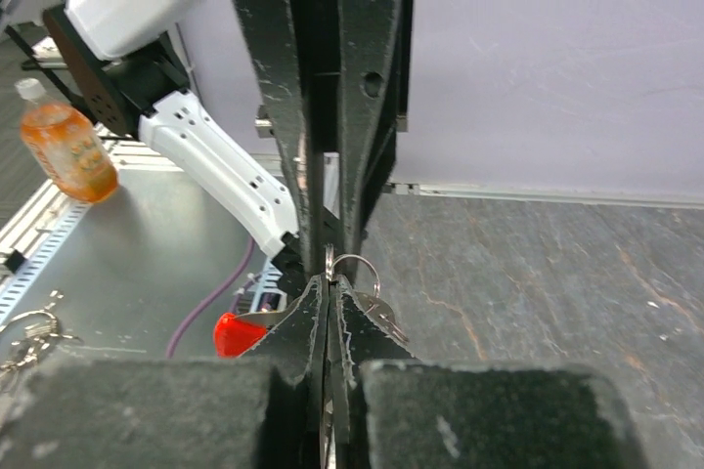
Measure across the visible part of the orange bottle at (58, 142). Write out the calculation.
Real size ≈ 9.8 cm
Edges: (36, 158), (88, 121)
Size in the image = √((88 − 36)² + (158 − 121)²) = 64 px
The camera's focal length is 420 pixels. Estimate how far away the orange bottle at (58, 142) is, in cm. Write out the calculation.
Distance = focal length × real size / size in the image = 420 × 9.8 / 64 = 64.3 cm
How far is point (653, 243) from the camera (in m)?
0.59
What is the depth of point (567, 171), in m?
0.71
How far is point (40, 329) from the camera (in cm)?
54.4
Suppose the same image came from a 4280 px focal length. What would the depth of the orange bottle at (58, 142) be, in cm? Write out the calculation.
Distance = focal length × real size / size in the image = 4280 × 9.8 / 64 = 655.4 cm
